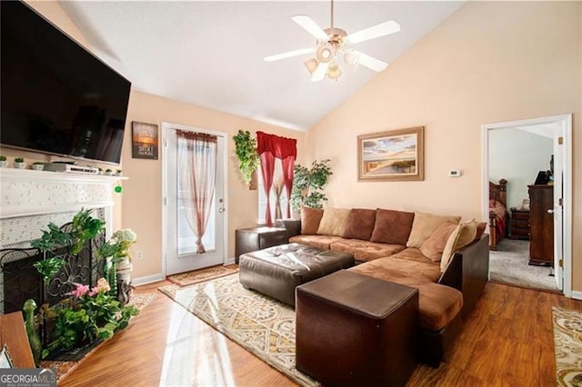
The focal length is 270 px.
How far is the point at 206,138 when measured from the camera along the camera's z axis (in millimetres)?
4023

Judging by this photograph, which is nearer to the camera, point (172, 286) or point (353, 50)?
point (353, 50)

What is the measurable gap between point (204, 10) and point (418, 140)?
129 inches

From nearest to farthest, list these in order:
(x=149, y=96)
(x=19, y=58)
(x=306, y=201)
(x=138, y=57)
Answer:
(x=19, y=58) → (x=138, y=57) → (x=149, y=96) → (x=306, y=201)

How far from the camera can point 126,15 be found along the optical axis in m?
2.41

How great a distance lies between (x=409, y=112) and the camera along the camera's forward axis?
414cm

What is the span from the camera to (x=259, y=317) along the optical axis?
97.5 inches

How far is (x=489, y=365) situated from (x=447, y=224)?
5.18 ft

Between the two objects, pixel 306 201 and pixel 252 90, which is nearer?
pixel 252 90

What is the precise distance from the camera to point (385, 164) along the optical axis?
14.5 ft

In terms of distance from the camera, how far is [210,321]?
2416 millimetres

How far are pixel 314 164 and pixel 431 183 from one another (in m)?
2.14

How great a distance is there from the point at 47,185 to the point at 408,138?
14.1ft

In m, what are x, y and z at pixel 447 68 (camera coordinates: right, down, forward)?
(2.20, -1.75, 3.76)

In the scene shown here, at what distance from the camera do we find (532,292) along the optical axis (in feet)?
10.2

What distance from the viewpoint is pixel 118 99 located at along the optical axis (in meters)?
2.65

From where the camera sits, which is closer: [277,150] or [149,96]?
[149,96]

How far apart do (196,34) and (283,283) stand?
2.71 m

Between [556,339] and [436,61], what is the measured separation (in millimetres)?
3507

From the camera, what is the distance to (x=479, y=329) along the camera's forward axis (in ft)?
7.56

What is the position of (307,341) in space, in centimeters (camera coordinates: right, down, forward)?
(11, 93, 168)

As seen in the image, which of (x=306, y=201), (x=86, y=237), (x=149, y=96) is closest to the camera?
(x=86, y=237)

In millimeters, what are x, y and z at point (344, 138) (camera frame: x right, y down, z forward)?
(983, -1016, 4953)
